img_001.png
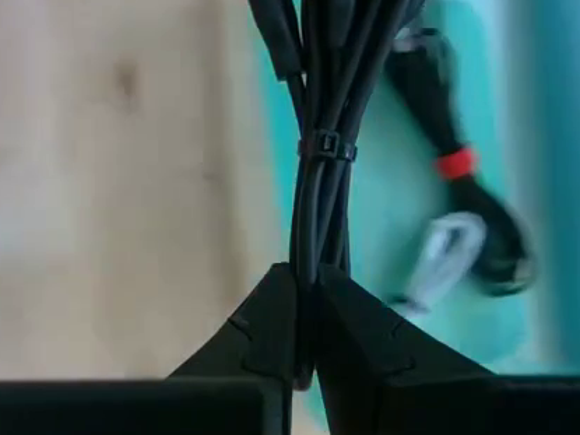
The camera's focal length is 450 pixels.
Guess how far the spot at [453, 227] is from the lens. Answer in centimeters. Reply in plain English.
That's 26.6 centimeters.

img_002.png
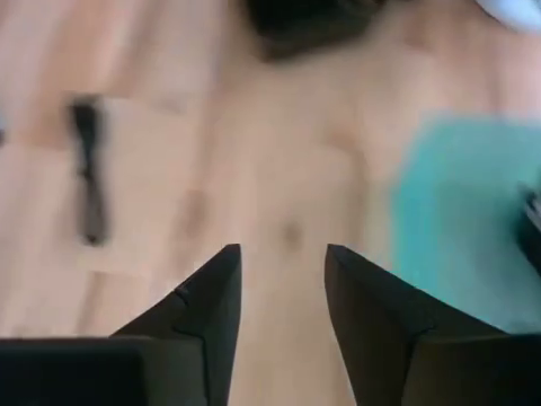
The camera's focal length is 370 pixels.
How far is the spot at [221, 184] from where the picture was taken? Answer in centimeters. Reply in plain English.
Looks like 25.5 centimeters.

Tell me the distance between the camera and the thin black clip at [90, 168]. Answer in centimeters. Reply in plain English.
Estimated at 25.2 centimeters.

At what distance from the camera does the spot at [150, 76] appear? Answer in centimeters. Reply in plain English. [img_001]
The camera is 20.7 centimeters from the spot at [150, 76].

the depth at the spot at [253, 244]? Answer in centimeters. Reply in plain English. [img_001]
That's 22.4 centimeters.

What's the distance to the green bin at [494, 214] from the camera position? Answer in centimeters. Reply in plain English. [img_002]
Its depth is about 25.3 centimeters.

